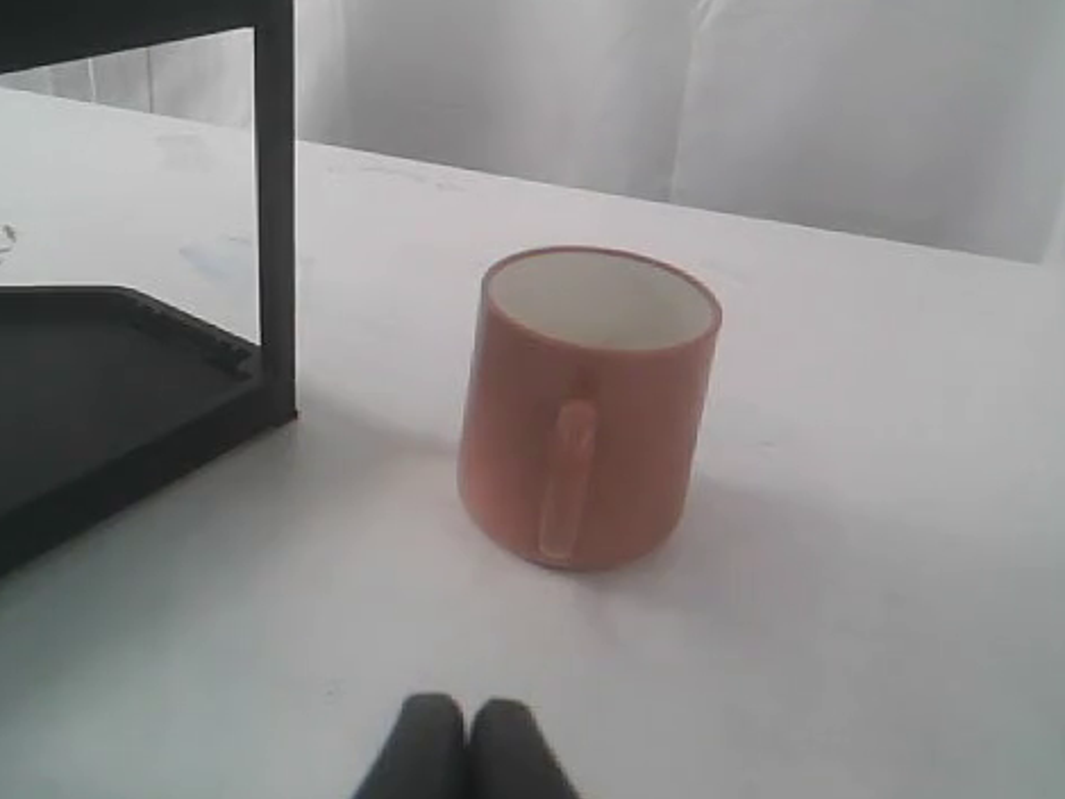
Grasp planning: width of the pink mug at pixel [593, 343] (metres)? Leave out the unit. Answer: 0.079
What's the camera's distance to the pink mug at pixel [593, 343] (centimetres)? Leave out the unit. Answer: 34.5
